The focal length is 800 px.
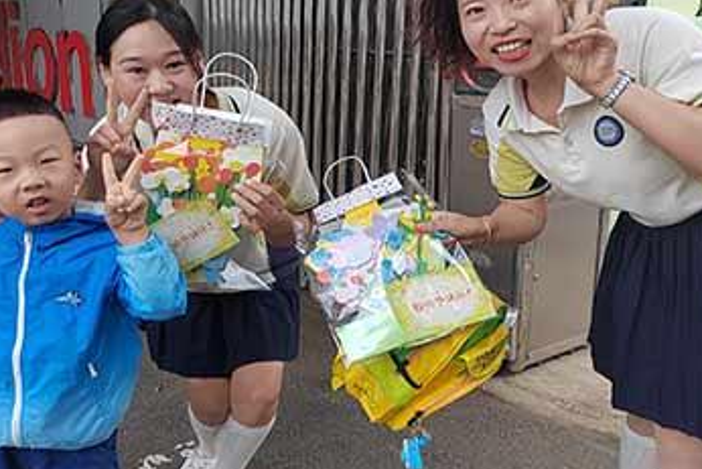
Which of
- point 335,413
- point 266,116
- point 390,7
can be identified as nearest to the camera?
point 266,116

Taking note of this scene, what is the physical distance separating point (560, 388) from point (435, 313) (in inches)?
74.9

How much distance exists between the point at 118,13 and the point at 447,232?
37.1 inches

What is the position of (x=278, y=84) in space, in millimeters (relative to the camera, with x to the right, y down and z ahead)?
(-416, -865, 4550)

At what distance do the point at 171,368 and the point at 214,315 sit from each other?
0.21m

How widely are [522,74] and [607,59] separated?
248 mm

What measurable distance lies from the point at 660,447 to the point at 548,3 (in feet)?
3.38

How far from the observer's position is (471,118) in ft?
11.1

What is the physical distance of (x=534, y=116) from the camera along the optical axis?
1797mm

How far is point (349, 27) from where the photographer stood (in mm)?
3941

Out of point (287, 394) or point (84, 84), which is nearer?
point (287, 394)

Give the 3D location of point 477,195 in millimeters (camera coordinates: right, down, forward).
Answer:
(526, -164, 3431)

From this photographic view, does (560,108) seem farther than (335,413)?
No

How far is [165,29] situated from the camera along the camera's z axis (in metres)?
1.86

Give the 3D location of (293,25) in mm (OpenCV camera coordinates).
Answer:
(-315, -1133, 4282)

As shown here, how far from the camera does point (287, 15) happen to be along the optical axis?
14.1 feet

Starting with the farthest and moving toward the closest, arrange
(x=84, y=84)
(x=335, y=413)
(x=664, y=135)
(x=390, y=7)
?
(x=84, y=84) → (x=390, y=7) → (x=335, y=413) → (x=664, y=135)

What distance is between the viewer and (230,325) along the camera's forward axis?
214 cm

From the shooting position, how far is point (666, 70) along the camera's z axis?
62.4 inches

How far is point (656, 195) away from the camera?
5.60 feet

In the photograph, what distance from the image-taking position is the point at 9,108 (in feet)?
5.12

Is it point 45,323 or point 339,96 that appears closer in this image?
point 45,323

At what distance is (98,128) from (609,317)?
4.25 feet
